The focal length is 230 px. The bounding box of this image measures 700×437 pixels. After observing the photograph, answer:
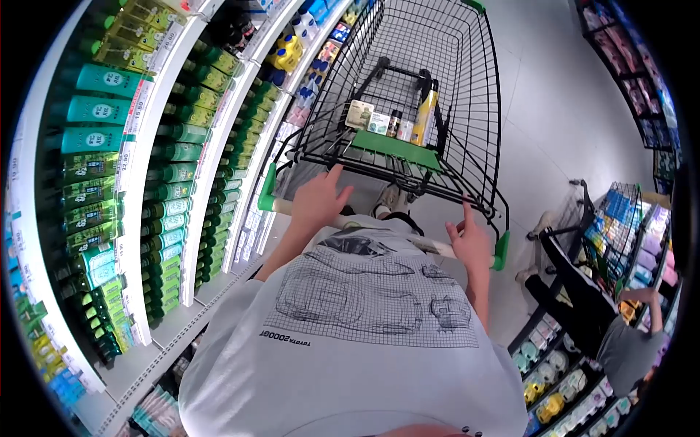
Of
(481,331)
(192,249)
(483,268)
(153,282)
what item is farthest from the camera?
(192,249)

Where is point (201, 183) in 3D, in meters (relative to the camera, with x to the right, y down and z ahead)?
(-0.435, -0.108, 0.552)

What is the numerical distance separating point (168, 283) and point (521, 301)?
237.3cm

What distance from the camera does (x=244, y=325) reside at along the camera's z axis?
18.7 centimetres

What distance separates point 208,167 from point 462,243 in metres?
0.666

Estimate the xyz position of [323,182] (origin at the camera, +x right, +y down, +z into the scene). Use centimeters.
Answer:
(-4.4, -6.4, 37.8)

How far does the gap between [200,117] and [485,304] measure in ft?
2.487

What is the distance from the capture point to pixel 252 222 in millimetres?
1141

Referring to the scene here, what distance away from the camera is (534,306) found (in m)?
1.408

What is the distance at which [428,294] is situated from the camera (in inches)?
9.65

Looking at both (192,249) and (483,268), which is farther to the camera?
(192,249)

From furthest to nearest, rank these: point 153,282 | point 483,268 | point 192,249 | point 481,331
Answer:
point 192,249
point 153,282
point 483,268
point 481,331

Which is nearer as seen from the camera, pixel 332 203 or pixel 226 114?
pixel 332 203

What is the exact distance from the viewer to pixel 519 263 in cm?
140.0

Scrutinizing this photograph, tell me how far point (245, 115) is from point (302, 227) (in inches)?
22.26

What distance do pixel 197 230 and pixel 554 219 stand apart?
2282 millimetres

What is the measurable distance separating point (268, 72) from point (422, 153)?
0.662m

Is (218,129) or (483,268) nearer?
(483,268)

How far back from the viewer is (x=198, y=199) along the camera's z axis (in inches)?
22.26

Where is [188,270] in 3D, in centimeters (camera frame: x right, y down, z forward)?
(-57.1, 17.9, 63.4)

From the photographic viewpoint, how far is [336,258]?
277 millimetres

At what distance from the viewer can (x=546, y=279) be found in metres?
1.408

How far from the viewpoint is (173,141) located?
0.394 meters
